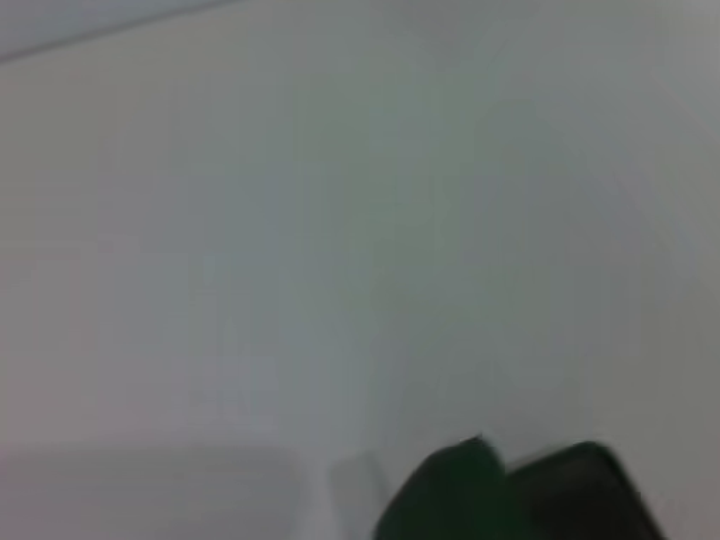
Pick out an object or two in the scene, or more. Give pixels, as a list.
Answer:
- case (511, 526)

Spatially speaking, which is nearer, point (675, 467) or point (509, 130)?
point (675, 467)

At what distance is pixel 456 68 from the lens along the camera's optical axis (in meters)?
0.396

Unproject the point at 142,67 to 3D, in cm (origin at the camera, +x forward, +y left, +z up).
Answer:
(40.1, 10.1, 9.5)

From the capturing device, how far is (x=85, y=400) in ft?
1.041

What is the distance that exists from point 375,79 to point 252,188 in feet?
0.264

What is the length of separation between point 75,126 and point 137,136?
0.029 m

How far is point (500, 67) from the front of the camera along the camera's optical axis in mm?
396

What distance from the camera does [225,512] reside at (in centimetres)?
29.6

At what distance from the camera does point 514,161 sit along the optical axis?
0.369m

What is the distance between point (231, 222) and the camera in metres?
0.356

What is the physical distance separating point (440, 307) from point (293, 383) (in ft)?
0.210

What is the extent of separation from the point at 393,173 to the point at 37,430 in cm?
17.2

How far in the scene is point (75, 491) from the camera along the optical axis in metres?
0.301

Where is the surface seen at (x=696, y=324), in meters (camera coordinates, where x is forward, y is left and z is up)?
(0.329, -0.127, -0.021)

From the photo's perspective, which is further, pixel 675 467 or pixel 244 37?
pixel 244 37

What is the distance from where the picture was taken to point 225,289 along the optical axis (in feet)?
1.116
